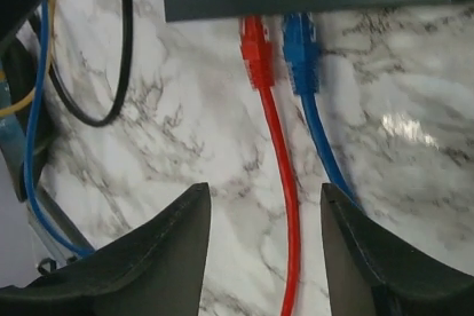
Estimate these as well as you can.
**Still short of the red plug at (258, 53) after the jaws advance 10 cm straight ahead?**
no

